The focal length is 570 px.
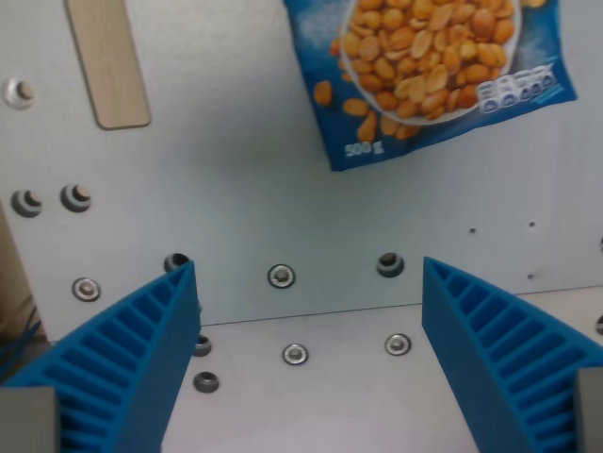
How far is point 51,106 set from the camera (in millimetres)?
323

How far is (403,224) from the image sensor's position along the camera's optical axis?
0.35 meters

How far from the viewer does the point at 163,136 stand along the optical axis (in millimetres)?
329

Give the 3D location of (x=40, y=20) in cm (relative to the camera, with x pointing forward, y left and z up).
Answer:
(30.5, 14.0, 11.3)

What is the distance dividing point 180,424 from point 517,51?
32.3cm

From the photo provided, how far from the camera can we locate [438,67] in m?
0.29

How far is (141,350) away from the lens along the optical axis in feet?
0.40

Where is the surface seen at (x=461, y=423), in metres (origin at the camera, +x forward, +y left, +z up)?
(0.409, -0.112, -0.136)

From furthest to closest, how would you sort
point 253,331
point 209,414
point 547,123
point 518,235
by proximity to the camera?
point 209,414 → point 253,331 → point 518,235 → point 547,123

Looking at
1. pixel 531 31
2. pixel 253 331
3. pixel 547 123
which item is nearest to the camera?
pixel 531 31

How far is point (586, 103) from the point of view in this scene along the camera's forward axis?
0.32 meters

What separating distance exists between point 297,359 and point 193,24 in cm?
22.0

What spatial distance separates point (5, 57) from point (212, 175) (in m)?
0.13

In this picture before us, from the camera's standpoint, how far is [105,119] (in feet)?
1.07

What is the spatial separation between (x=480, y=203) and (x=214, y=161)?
16.2cm

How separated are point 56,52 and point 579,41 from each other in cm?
28.3

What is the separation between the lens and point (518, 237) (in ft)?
1.17

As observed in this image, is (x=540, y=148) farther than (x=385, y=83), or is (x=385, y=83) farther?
(x=540, y=148)

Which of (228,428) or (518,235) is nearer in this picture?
(518,235)

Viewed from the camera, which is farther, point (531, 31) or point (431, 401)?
point (431, 401)

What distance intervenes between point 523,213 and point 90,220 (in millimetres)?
264

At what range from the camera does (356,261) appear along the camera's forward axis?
361 mm

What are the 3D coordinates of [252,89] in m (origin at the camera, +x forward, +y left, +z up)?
(0.318, 0.029, 0.080)
